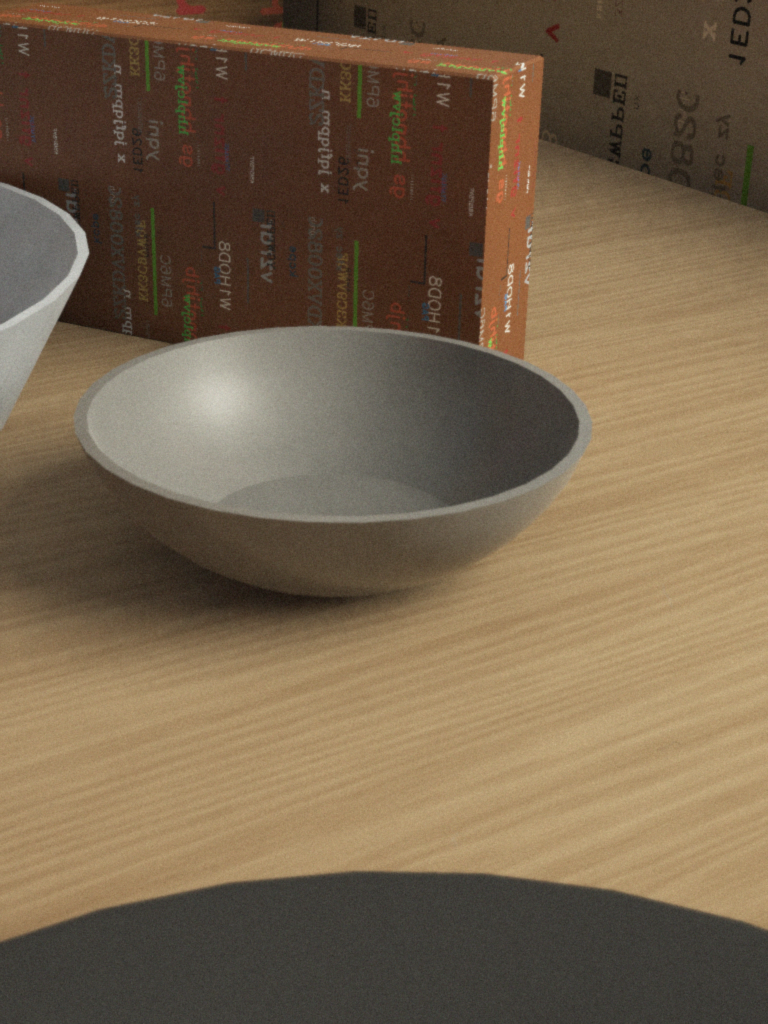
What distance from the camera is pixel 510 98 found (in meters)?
0.454

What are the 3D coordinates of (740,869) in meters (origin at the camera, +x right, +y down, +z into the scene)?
(0.062, 0.063, 0.285)

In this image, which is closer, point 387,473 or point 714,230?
point 387,473

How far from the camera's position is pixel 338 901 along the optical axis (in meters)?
0.241

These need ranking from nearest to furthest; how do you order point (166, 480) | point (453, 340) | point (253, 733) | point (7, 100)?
1. point (253, 733)
2. point (166, 480)
3. point (453, 340)
4. point (7, 100)

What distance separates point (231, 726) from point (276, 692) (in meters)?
0.015

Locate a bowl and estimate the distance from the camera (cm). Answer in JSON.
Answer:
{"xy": [332, 453], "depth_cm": 42.6}

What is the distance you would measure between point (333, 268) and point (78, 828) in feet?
0.772

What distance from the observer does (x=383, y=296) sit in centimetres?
48.0

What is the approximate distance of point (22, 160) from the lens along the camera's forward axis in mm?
517

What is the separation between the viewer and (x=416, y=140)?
456mm

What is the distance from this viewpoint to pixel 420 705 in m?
0.330

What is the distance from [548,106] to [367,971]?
62.1cm

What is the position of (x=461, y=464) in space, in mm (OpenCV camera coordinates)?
(20, -12, 415)

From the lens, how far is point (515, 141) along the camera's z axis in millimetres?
465

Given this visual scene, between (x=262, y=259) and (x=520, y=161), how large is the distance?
0.083 metres

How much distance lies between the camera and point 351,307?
486 millimetres

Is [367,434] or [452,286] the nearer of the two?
[367,434]
